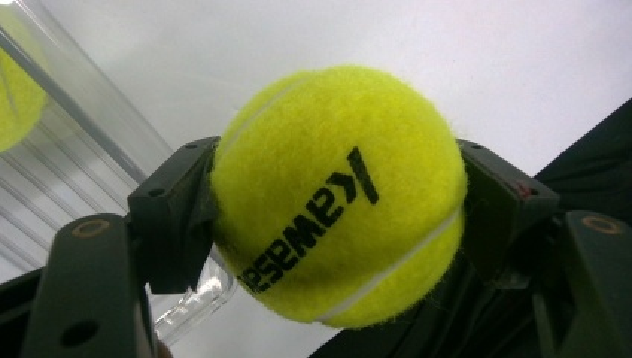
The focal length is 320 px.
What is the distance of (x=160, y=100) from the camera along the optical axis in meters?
0.161

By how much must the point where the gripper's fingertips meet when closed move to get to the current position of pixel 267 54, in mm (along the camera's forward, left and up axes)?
(64, 31, 62)

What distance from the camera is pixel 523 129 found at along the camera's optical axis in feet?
0.782

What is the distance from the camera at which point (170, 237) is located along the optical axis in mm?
68

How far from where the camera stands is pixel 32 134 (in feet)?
0.486

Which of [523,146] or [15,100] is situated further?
[523,146]

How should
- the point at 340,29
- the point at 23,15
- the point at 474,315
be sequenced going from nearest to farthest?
the point at 23,15, the point at 340,29, the point at 474,315

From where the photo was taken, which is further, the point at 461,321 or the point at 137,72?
the point at 461,321

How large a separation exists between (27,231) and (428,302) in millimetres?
297

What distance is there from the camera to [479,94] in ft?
0.718

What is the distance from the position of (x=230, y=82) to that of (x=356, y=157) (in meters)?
0.129

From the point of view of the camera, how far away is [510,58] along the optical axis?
21.9cm

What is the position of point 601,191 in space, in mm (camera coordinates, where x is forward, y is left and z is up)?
(327, -291, -13)

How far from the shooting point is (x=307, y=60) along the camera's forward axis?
179mm

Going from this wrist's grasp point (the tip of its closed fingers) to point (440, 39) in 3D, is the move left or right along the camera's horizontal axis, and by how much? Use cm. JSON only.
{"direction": "right", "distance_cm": 7.2}

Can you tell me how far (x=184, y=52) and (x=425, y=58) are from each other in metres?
0.140

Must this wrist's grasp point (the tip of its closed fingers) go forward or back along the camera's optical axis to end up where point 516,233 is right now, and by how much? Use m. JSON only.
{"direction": "back", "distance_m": 0.039}

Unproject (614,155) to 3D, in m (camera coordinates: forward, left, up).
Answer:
(0.320, -0.297, 0.023)

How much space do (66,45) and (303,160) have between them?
0.149 metres

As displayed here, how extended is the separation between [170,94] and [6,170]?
0.081 metres

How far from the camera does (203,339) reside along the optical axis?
201 mm

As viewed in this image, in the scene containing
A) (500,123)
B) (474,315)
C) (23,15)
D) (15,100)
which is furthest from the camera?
(474,315)

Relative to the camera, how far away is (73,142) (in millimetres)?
154

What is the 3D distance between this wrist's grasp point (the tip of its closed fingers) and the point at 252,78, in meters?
0.090

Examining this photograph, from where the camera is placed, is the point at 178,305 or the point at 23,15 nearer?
the point at 23,15

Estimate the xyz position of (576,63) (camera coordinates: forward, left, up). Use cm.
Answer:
(23.7, -19.2, 8.6)
